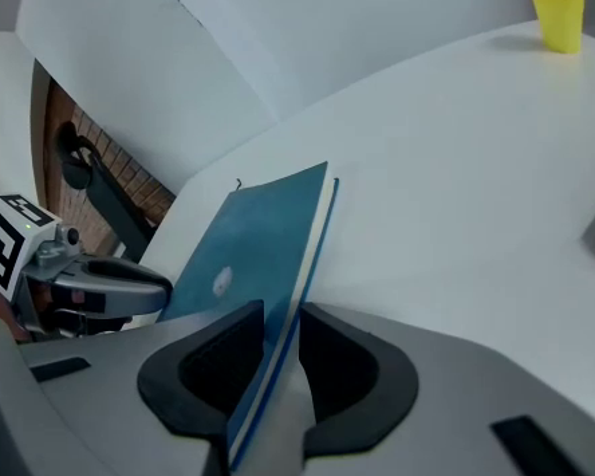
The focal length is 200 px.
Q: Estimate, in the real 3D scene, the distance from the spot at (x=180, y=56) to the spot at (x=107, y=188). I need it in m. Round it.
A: 0.37
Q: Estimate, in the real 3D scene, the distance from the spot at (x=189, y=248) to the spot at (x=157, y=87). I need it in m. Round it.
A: 0.32
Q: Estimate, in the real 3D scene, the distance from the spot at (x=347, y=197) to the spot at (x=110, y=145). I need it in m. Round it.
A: 1.00
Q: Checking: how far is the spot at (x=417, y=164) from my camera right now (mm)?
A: 129
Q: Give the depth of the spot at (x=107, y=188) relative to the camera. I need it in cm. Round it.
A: 37
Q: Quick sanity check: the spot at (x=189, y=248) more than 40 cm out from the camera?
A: No
